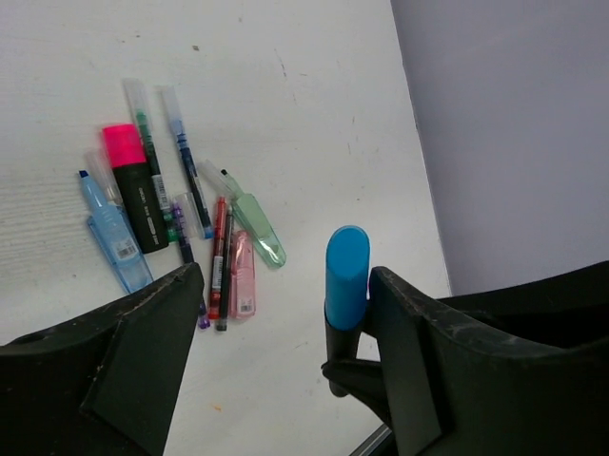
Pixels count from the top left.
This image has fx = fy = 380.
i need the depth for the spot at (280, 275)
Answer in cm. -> Approx. 40.5 cm
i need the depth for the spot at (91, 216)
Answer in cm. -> Approx. 28.0 cm
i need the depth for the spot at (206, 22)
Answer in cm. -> Approx. 37.2 cm
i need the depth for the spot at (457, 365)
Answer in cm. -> Approx. 6.6 cm
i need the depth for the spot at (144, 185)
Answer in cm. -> Approx. 30.3 cm
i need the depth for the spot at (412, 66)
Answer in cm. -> Approx. 66.2 cm
